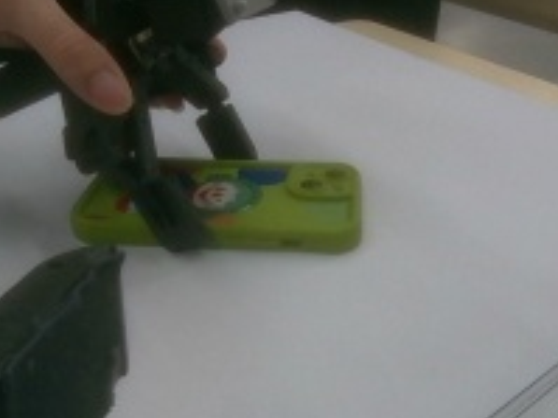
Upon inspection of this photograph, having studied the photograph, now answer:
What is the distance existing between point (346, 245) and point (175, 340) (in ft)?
0.326

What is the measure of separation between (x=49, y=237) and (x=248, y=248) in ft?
0.347

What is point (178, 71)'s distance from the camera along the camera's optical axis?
0.328 metres

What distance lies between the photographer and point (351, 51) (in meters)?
0.578

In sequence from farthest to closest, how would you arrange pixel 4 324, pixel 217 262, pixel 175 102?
1. pixel 175 102
2. pixel 217 262
3. pixel 4 324

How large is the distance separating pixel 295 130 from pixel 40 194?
174mm

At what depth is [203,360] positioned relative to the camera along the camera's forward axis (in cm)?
24.4

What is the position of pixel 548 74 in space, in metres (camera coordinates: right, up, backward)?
(0.825, 0.412, -1.849)

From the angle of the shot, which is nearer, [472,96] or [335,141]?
[335,141]

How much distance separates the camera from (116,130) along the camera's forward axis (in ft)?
0.889

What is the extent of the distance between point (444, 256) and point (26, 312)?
0.256 metres

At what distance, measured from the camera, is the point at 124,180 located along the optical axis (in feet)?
0.907

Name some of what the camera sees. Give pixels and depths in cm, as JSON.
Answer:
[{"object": "case", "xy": [279, 214], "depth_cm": 31.6}]

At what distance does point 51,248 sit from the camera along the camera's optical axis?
314 mm

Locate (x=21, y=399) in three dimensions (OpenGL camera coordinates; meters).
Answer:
(-0.027, -0.020, -0.064)

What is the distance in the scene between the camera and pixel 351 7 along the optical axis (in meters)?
1.447

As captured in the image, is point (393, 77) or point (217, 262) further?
point (393, 77)

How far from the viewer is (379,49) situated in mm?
583
